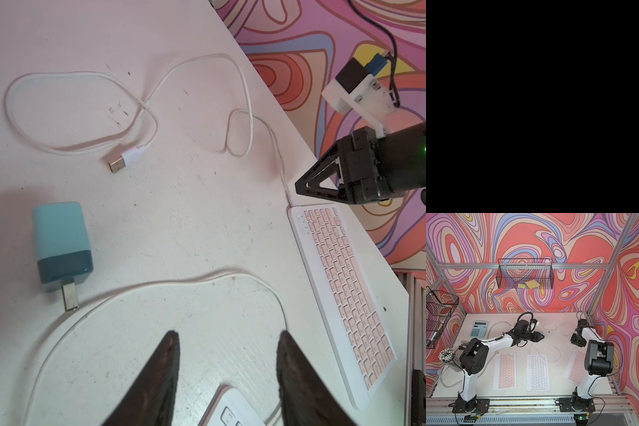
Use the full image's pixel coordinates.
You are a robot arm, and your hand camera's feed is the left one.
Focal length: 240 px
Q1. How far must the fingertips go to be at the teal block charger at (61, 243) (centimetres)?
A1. 11.0

